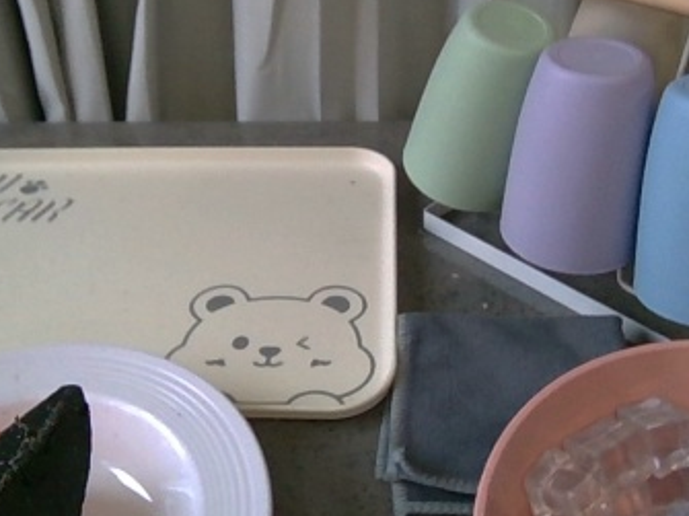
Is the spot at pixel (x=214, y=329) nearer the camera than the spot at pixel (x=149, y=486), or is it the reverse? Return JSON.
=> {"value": "spot at pixel (x=149, y=486)"}
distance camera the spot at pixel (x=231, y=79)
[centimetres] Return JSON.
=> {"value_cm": 68.6}
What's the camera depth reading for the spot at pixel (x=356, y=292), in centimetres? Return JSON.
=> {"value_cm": 49.2}
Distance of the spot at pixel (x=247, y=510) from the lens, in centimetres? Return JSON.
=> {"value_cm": 32.9}
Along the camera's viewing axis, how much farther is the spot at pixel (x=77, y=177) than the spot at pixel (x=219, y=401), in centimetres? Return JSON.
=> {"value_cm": 24.0}
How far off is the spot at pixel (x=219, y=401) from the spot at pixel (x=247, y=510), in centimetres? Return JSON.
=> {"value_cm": 6.3}
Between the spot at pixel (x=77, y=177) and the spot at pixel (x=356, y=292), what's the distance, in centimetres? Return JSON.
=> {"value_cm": 25.6}
